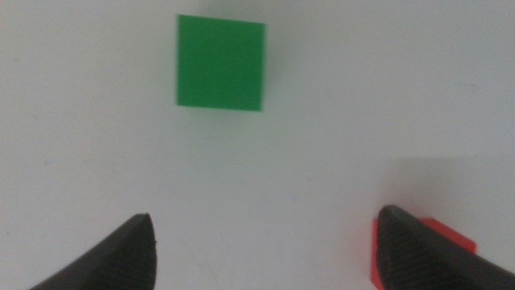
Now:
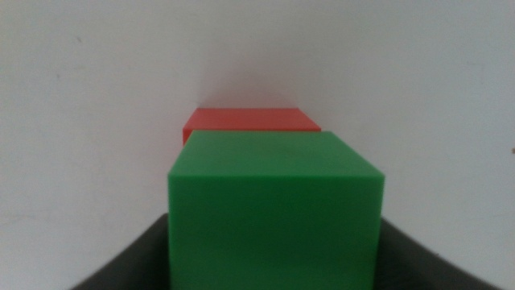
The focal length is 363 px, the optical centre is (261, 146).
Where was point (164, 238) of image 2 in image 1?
on the gripper
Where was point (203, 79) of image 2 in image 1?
[387, 199]
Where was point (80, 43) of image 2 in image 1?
[319, 178]
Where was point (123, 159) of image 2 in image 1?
[334, 248]
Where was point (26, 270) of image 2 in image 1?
out of view
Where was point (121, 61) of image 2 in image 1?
[341, 189]
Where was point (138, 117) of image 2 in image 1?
[346, 221]
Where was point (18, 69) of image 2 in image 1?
[281, 193]
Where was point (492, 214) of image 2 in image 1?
out of view
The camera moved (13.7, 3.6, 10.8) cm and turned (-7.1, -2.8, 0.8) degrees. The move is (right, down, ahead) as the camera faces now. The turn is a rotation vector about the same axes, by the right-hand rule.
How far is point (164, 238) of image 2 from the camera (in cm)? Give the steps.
Match in image 1: it moves with the camera, so can't triangulate
Estimated depth ≈ 9.5 cm
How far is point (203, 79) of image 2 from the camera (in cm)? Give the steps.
Match in image 1: (387, 199)
Lens distortion: small
With the camera's turn undone = (387, 199) rotated by (7.1, 2.8, -0.8) degrees = (406, 152)
Shift in x = 406 − 203 = 203 px
Pixels from centre = 406 − 261 = 145 px
Depth = (focal length × move right − pixels from centre × move ahead) ÷ shift = (363 × 13.7 − 145 × 10.8) ÷ 203 = (4973.1 − 1566) ÷ 203 = 3407.1 ÷ 203 = 16.8 cm
